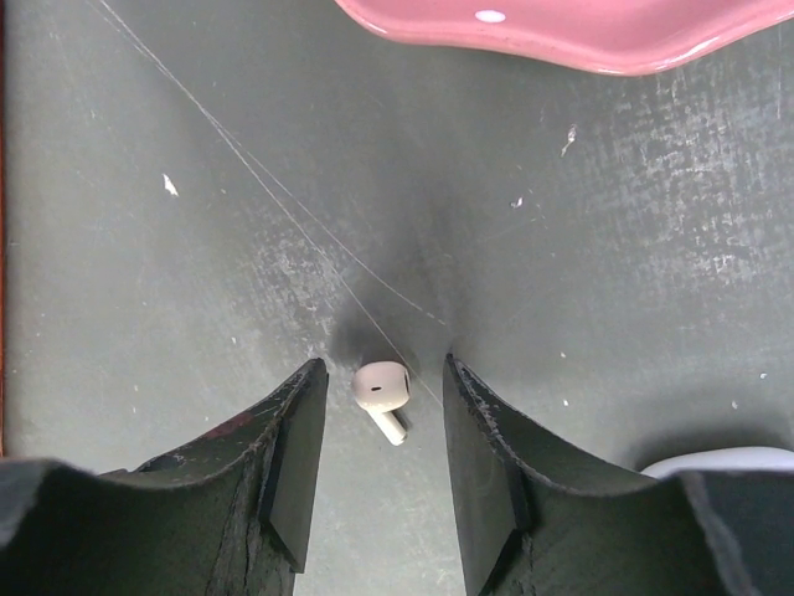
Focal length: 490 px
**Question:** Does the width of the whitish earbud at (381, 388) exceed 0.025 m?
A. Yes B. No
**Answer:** B

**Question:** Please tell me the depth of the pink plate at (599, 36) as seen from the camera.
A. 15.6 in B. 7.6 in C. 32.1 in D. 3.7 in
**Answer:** D

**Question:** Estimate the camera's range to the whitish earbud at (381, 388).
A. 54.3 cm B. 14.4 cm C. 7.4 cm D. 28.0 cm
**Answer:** B

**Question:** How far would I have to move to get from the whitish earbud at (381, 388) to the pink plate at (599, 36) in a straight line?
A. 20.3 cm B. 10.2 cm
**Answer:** B

